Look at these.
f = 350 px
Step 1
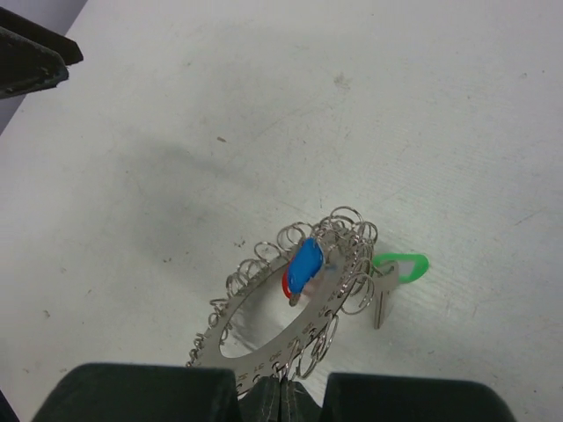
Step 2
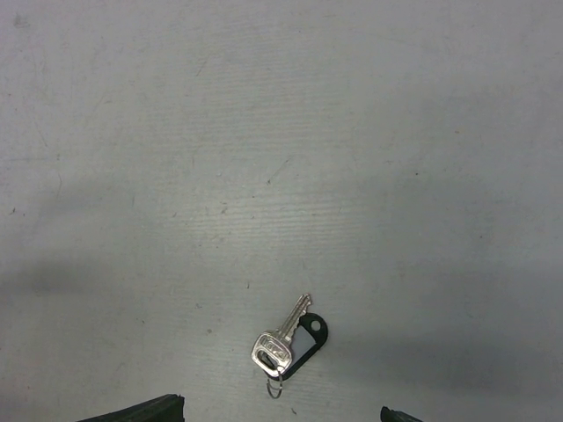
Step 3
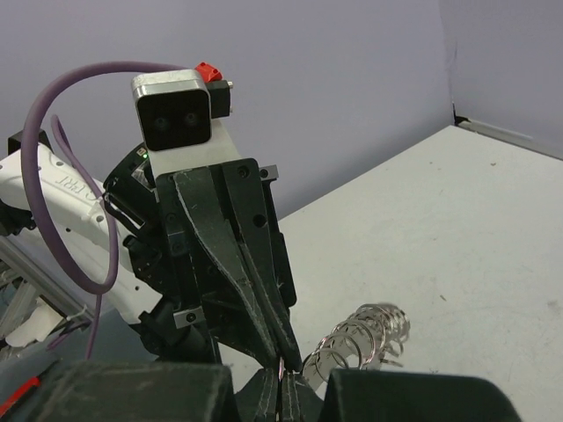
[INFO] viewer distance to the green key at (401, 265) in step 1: 236 millimetres.
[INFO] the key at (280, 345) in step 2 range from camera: 210 millimetres.
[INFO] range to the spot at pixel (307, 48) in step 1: 309 millimetres.
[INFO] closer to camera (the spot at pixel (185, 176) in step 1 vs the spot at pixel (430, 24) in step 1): The spot at pixel (430, 24) in step 1.
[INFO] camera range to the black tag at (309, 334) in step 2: 205 millimetres.
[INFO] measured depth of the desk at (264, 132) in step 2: 217 millimetres.
